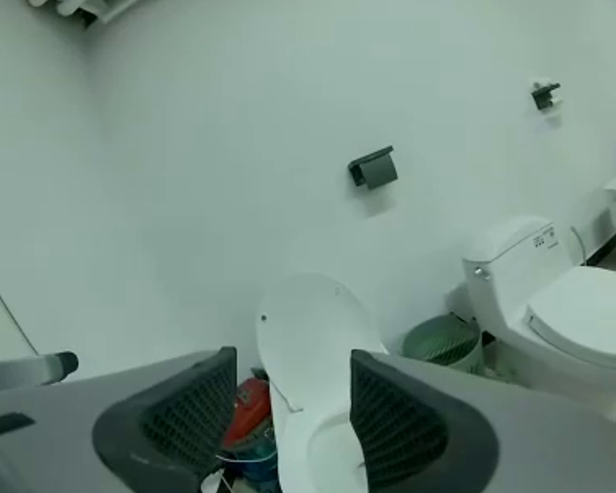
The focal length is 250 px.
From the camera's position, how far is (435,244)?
107.0 centimetres

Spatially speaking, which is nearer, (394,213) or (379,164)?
(379,164)

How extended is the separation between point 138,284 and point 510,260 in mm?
1499

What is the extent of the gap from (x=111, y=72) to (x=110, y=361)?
1.508 m

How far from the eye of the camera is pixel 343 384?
2.422 feet

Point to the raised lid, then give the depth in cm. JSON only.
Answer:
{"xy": [306, 333], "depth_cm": 77.7}

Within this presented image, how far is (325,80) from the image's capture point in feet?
3.205

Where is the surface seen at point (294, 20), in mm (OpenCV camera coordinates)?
(-44, -1101, 929)

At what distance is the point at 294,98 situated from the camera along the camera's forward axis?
99.1cm

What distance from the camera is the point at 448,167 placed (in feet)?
3.350

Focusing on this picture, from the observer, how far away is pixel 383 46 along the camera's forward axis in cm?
94.5

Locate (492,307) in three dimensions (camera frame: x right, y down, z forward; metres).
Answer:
(0.662, 0.226, 0.777)

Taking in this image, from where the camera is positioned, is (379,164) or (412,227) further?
(412,227)

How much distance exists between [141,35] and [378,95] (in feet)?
4.481

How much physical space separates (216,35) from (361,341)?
1509 mm

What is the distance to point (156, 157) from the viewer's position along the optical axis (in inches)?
40.85

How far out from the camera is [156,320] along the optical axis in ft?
3.282
